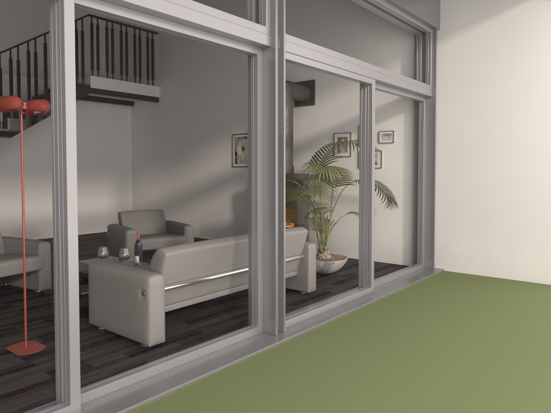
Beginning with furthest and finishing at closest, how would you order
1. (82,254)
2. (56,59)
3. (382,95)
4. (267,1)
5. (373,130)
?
(82,254) > (382,95) > (373,130) > (267,1) > (56,59)

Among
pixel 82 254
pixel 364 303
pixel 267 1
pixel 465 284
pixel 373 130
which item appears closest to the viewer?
pixel 267 1

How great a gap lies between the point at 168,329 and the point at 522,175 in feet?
14.0

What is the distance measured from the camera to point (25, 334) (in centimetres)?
343

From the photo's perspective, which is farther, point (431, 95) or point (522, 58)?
point (431, 95)

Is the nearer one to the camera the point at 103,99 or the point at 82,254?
the point at 82,254

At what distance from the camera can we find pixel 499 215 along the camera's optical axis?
18.6 ft

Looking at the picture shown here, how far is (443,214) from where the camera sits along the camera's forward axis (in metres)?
6.10

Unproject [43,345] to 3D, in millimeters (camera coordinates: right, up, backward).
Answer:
(-1693, -1149, -3478)

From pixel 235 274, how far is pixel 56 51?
7.90 ft

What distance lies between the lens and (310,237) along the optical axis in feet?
24.4

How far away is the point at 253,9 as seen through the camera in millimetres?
3628

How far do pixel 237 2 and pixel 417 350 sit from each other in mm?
6782

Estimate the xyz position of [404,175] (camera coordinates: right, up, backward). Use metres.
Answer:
(1.74, 0.17, -6.42)

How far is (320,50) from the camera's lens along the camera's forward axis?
4112 mm

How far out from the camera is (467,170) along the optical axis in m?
5.89

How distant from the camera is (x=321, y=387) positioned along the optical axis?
9.27ft

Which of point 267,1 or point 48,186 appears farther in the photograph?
point 48,186

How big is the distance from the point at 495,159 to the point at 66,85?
4.94 metres

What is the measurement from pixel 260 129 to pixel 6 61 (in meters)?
7.97

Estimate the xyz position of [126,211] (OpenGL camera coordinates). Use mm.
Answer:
(-2100, -333, -6731)

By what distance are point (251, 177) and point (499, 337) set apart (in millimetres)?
2272

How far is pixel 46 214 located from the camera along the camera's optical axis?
9034 millimetres
